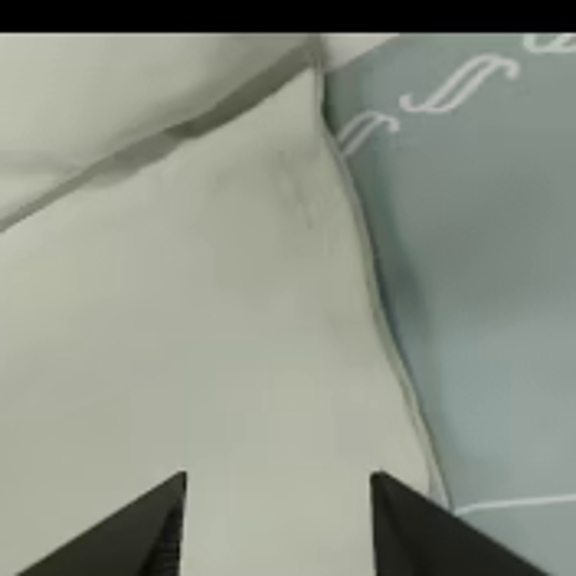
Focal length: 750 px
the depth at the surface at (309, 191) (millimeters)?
246mm
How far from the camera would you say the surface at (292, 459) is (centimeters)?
27.3cm
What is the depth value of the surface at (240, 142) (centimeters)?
25.8cm
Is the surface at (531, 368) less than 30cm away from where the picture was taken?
yes
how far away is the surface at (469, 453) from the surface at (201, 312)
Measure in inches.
4.4in
